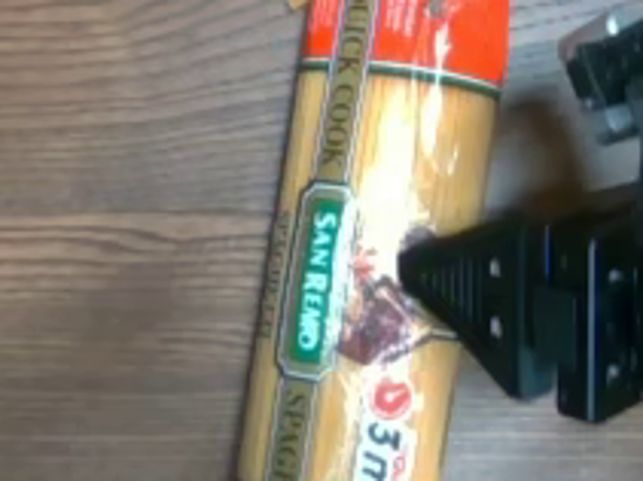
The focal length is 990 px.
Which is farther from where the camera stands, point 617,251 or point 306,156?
point 306,156

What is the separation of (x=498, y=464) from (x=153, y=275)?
0.17m

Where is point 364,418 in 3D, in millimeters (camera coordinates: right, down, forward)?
(16, 71, 401)

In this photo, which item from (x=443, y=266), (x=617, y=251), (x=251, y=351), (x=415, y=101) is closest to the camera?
(x=617, y=251)

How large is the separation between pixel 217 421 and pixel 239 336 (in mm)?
38

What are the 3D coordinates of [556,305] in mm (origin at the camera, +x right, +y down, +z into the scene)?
(76, 21, 329)

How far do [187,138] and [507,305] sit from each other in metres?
0.17

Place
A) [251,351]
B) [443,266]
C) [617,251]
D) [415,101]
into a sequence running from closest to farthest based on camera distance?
[617,251], [443,266], [415,101], [251,351]

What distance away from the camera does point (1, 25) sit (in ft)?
1.45

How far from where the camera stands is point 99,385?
439 millimetres

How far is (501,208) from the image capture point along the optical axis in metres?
0.44

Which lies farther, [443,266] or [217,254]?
[217,254]

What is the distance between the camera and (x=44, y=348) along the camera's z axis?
0.44m

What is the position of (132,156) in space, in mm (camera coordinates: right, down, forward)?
(-85, -38, 441)

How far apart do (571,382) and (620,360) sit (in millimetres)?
17

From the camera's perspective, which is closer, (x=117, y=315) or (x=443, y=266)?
(x=443, y=266)

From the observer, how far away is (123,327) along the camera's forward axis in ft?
1.44

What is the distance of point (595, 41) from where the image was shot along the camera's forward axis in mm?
329

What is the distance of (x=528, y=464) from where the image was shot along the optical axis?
43.7 centimetres

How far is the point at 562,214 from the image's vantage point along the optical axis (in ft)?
1.12

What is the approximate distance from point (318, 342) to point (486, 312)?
0.08 meters

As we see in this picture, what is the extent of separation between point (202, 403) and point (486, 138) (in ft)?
0.55

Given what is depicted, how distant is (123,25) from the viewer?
1.453 ft
